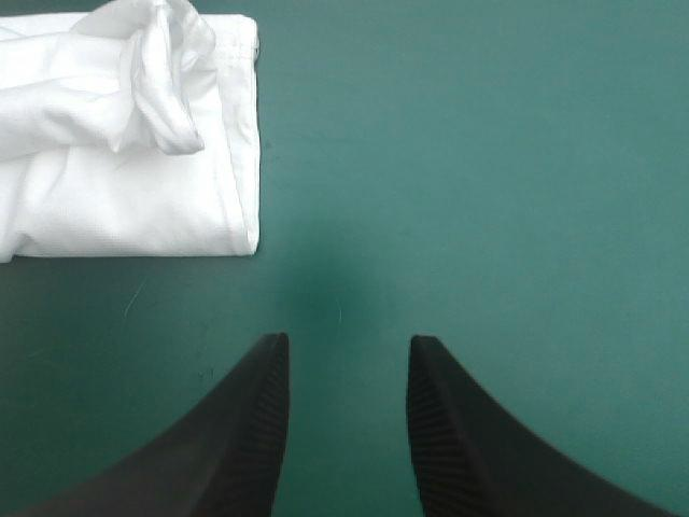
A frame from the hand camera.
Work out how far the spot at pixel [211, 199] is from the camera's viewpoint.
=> 0.277 metres.
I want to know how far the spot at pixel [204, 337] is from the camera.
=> 0.299 metres.
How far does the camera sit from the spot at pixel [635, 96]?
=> 0.317 metres.
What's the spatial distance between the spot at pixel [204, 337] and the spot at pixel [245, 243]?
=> 0.061 metres.
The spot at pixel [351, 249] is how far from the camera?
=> 0.305 metres.
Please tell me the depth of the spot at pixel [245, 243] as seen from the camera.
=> 0.284 metres.
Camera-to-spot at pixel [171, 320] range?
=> 0.298 metres.
